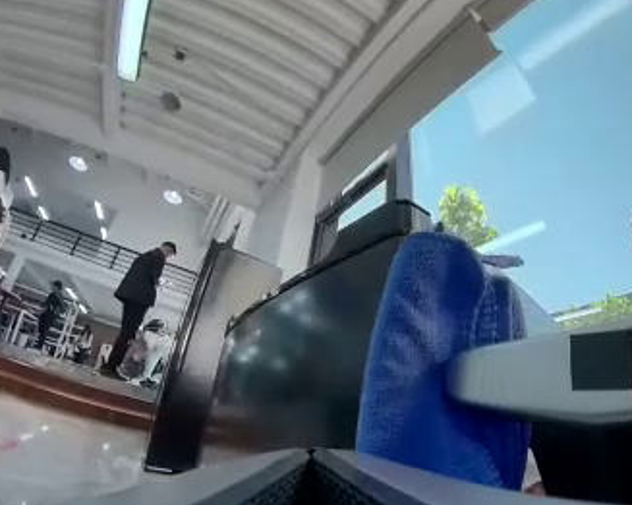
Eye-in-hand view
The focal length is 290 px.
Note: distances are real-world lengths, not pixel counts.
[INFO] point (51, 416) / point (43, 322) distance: 6.32 m
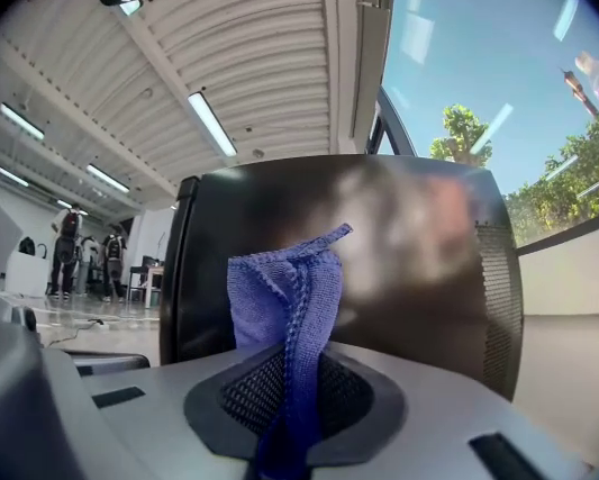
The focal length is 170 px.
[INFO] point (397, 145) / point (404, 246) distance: 1.37 m
